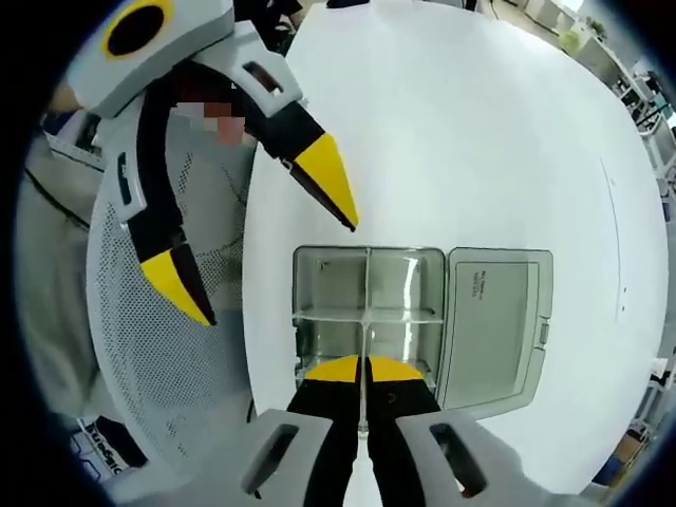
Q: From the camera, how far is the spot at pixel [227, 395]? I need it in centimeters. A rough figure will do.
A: 21 cm or so.
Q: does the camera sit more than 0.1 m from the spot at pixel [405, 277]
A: yes
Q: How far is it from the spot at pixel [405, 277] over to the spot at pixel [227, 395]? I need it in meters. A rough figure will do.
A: Approximately 0.27 m.
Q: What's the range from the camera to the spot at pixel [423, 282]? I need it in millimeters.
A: The spot at pixel [423, 282] sits about 198 mm away.
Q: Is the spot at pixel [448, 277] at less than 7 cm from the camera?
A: no
